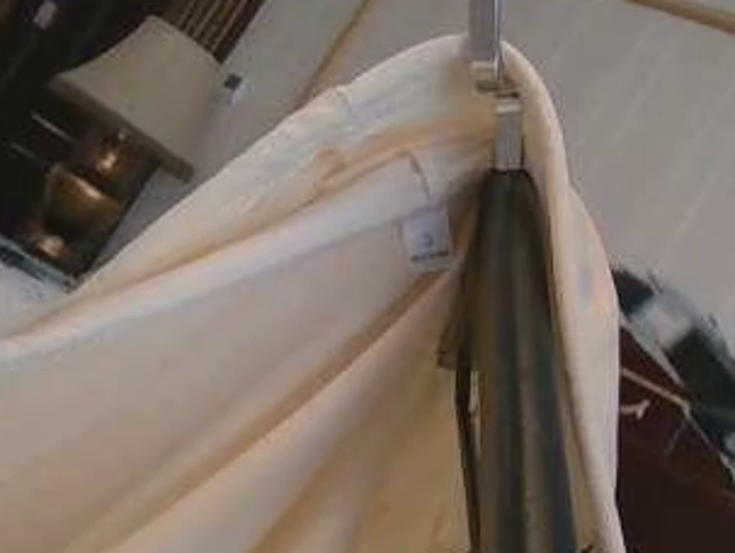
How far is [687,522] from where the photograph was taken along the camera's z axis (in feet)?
5.99

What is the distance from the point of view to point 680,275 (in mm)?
2063

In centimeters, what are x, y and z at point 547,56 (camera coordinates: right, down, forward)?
(45.9, -55.3, 244.8)

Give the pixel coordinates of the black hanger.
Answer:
[517,425]

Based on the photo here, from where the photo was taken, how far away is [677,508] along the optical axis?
1.84m

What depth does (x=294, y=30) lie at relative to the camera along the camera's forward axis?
2915 millimetres

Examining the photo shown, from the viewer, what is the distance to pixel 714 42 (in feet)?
7.34

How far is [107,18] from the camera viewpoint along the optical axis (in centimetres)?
380.0

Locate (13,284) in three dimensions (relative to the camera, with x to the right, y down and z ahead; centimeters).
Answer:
(-56.2, 1.8, 160.4)

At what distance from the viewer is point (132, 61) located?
8.662ft

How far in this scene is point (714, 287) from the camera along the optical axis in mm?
2018
